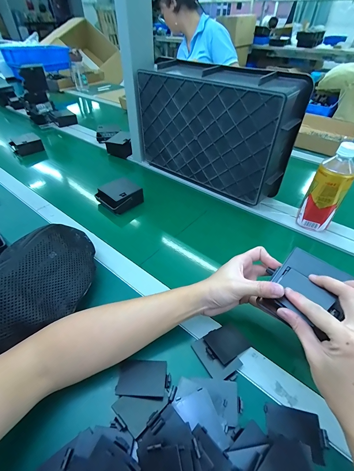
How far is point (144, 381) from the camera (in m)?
0.306
